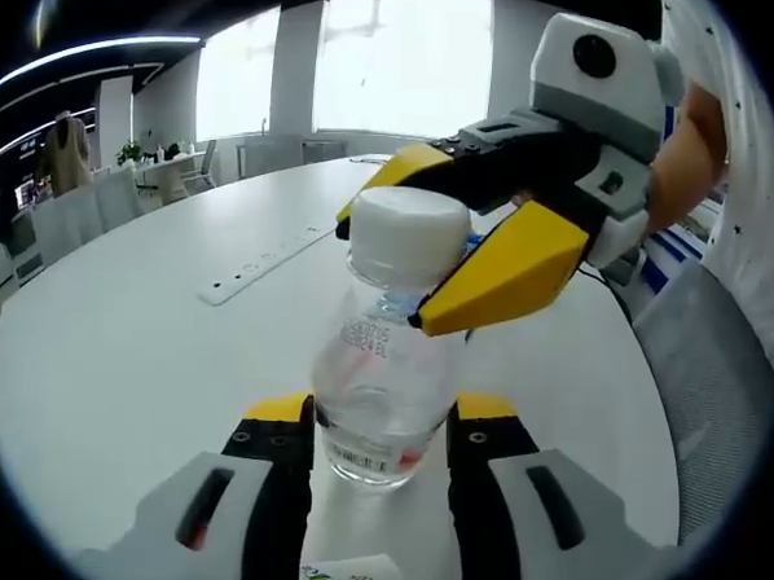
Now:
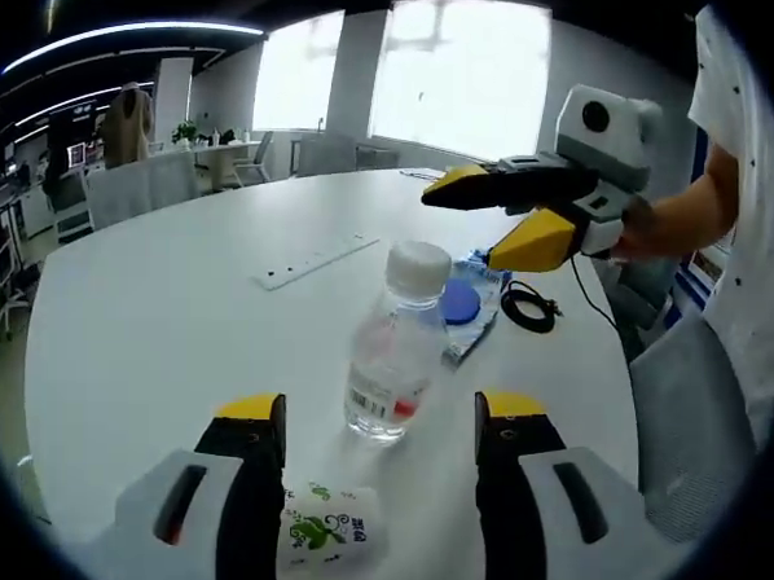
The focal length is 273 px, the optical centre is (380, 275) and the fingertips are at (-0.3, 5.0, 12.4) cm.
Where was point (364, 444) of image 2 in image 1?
[360, 490]
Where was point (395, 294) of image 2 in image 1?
[373, 285]
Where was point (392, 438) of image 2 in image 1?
[398, 483]
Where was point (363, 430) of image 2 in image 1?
[355, 481]
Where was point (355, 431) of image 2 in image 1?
[344, 478]
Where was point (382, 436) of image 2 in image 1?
[383, 485]
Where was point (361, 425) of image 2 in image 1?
[351, 477]
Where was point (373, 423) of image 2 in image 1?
[367, 477]
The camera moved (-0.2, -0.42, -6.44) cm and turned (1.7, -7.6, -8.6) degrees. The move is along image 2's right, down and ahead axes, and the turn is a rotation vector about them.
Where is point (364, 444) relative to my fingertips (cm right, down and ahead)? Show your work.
Same point in image 1: (360, 490)
Lens distortion: too large to triangulate
Estimated depth ≈ 20.4 cm
Right of the camera ≈ -1.4 cm
Down from the camera ≈ 14.7 cm
From the fingertips = (right, down, depth) - fingertips = (-1.4, 14.7, 20.4) - (-0.3, 5.0, 12.4) = (-1.1, 9.7, 8.0) cm
Between the fingers? no
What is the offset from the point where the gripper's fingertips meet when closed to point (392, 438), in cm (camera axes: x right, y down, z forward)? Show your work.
Same point in image 1: (398, 483)
Lens distortion: too large to triangulate
Estimated depth ≈ 18.6 cm
Right of the camera ≈ 1.0 cm
Down from the camera ≈ 12.7 cm
From the fingertips = (right, down, depth) - fingertips = (1.0, 12.7, 18.6) - (-0.3, 5.0, 12.4) = (1.3, 7.7, 6.2) cm
Between the fingers? no
